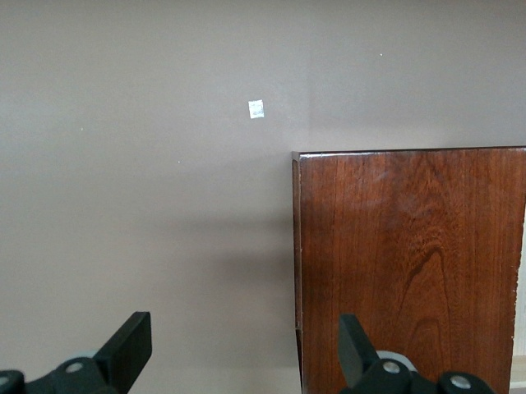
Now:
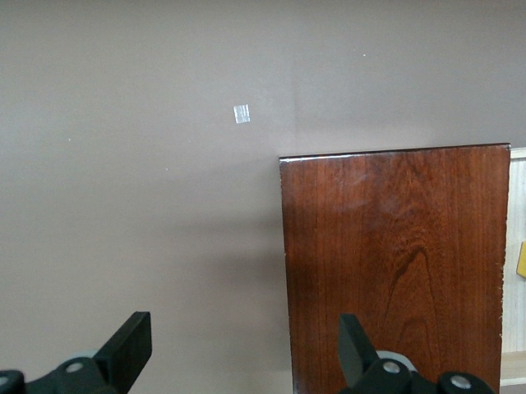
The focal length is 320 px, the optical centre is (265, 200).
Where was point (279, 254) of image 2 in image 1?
[289, 251]
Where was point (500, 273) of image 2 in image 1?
[514, 276]
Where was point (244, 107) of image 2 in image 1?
[259, 102]
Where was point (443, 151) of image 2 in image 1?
[463, 152]
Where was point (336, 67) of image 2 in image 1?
[353, 66]
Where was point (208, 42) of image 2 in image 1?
[225, 35]
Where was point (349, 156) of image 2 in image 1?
[369, 153]
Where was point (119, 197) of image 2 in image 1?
[130, 188]
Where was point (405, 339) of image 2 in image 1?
[417, 338]
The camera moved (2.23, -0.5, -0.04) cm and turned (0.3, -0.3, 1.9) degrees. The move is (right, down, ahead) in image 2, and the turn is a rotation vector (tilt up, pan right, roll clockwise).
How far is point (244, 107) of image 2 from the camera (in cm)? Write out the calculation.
Same point in image 1: (259, 102)
Lens distortion: small
With the camera's turn undone = (259, 102) rotated by (-0.3, 0.3, -1.9) degrees = (257, 104)
Parallax in x = 257 - 244 = 13 px
Pixels from centre = 257 - 265 = -8 px
Depth = (focal length * move right - pixels from centre * move ahead) / parallax = (320 * 2.23 - (-8) * (-0.04)) / 13 = (713.6 - 0.32) / 13 = 713.28 / 13 = 54.9 cm
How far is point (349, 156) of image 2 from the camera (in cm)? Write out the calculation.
Same point in image 1: (369, 153)
Lens distortion: small
With the camera's turn undone = (369, 153) rotated by (-0.3, 0.3, -1.9) degrees = (369, 151)
Parallax in x = 369 - 349 = 20 px
Pixels from centre = 369 - 265 = 104 px
Depth = (focal length * move right - pixels from centre * move ahead) / parallax = (320 * 2.23 - 104 * (-0.04)) / 20 = (713.6 - (-4.16)) / 20 = 717.76 / 20 = 35.9 cm
